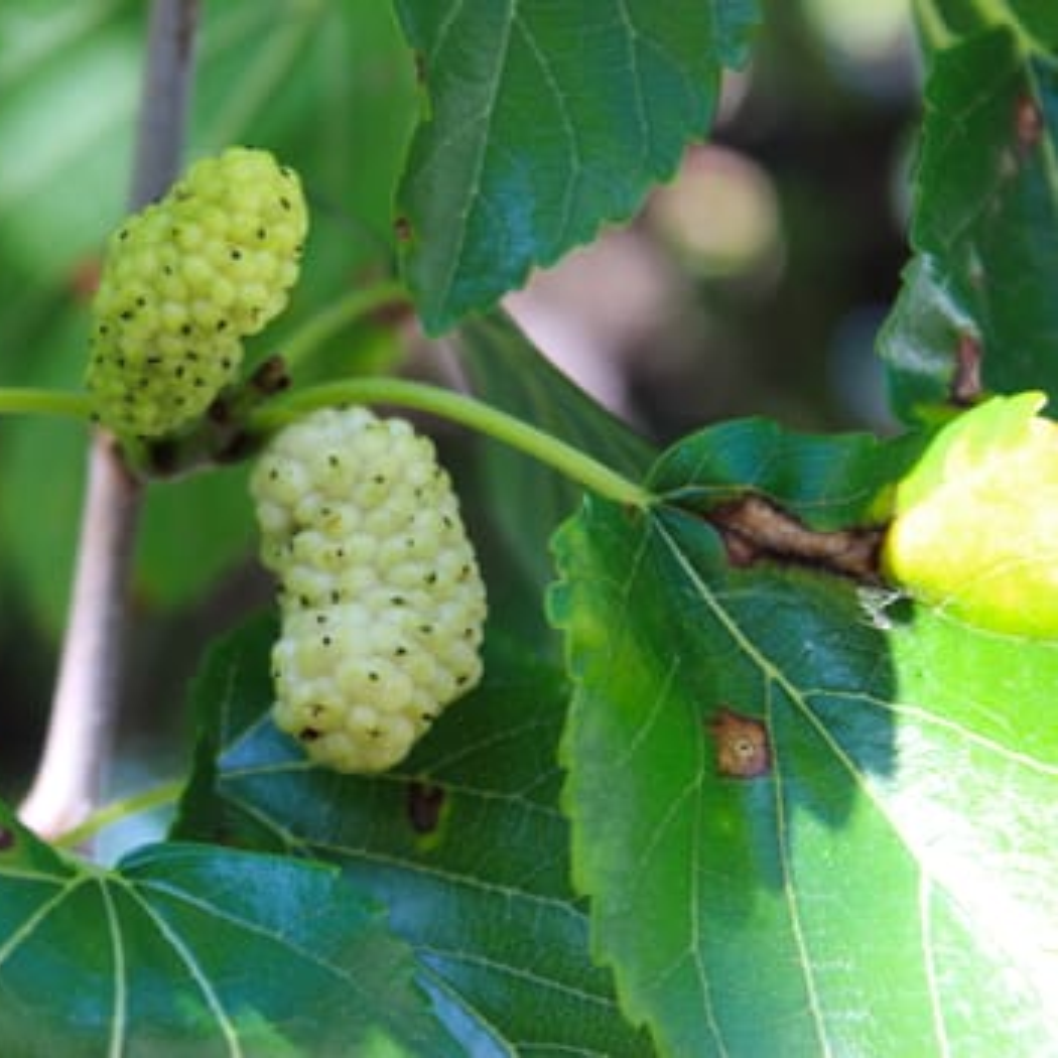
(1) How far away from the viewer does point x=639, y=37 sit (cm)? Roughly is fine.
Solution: 23 cm
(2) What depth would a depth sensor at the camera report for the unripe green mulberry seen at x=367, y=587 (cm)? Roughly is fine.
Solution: 22 cm
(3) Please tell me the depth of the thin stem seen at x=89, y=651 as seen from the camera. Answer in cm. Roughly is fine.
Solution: 25 cm
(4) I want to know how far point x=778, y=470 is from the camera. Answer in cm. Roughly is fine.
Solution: 23 cm
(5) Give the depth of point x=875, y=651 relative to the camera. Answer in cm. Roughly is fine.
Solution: 22 cm
